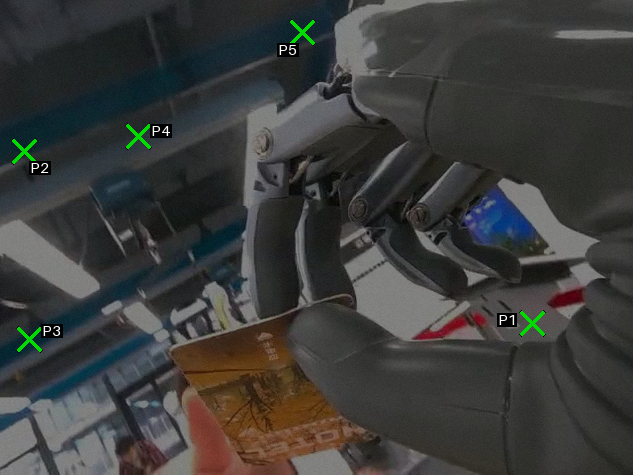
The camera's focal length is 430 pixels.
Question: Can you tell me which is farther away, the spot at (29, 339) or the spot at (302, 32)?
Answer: I think the spot at (29, 339).

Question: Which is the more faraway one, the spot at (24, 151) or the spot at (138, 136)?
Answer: I'd go with the spot at (138, 136).

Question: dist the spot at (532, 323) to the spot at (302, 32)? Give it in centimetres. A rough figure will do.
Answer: About 210 cm, straight-line.

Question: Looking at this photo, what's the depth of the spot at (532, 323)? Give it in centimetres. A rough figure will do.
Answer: The camera is 134 cm from the spot at (532, 323).

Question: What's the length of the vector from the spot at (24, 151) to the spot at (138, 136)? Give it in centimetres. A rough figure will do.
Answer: 58 cm or so.

